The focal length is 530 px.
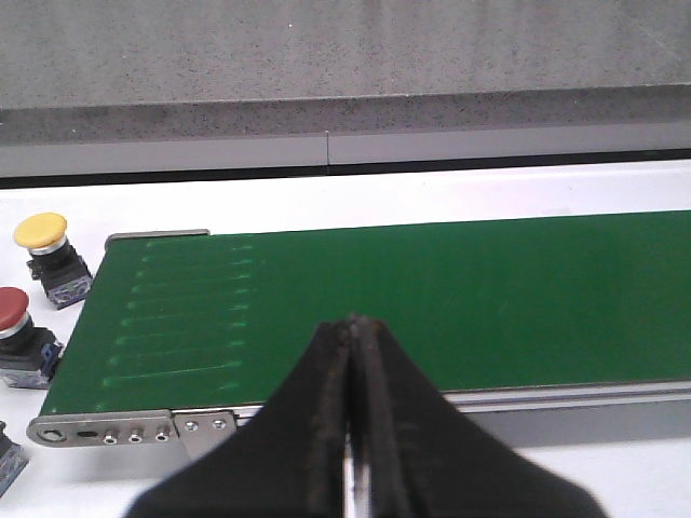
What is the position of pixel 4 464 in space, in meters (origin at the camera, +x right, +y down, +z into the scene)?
(-0.212, 0.143, 0.330)

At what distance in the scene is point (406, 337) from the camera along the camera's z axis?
0.338m

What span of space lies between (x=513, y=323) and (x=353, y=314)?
0.340 feet

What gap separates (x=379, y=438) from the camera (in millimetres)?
75

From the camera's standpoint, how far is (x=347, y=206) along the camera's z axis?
54.6 cm

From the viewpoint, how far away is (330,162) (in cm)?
58.6

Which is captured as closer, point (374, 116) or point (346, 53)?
point (374, 116)

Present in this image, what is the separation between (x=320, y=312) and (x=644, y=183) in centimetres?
40.6

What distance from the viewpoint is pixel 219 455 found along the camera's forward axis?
0.067 m

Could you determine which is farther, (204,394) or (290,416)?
(204,394)

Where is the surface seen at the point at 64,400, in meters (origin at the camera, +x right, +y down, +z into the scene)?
(-0.162, 0.095, 0.307)

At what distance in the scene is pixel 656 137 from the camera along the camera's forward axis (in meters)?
0.582

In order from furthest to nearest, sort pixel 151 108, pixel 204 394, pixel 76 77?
pixel 76 77 > pixel 151 108 > pixel 204 394

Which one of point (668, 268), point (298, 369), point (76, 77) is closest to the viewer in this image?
point (298, 369)

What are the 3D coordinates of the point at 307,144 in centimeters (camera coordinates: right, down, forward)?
(-4.2, -9.7, 56.5)

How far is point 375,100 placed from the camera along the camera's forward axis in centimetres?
52.4

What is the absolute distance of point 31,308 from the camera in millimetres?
449

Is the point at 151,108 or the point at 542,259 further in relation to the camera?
the point at 151,108

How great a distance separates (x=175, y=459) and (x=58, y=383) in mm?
90

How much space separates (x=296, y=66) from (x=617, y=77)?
329 millimetres

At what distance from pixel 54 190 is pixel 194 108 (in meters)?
0.190

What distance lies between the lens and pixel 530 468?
0.065 m

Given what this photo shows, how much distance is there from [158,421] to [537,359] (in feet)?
0.738
